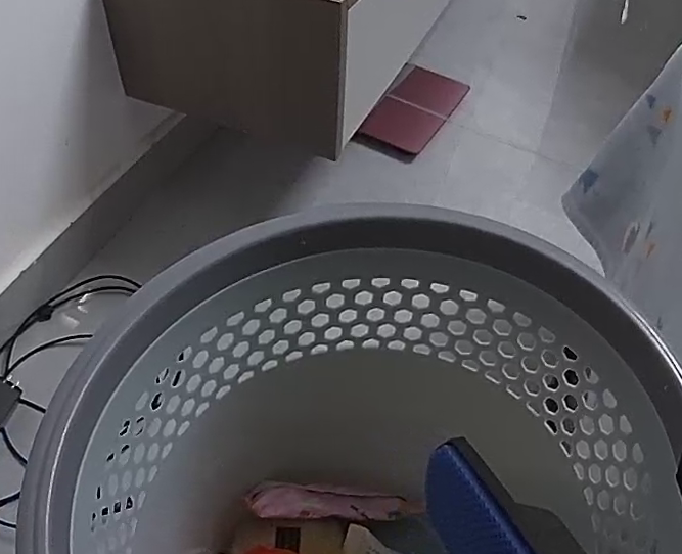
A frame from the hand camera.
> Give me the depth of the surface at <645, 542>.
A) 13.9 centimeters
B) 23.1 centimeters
B) 23.1 centimeters
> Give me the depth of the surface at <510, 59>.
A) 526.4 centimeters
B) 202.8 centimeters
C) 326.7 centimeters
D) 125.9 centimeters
D) 125.9 centimeters
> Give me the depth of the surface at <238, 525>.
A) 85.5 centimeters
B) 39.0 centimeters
B) 39.0 centimeters
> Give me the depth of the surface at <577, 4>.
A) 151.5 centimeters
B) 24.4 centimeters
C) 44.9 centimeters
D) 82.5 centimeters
A) 151.5 centimeters
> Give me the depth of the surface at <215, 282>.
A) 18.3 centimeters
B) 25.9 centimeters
B) 25.9 centimeters
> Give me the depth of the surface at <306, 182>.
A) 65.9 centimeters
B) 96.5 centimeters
B) 96.5 centimeters
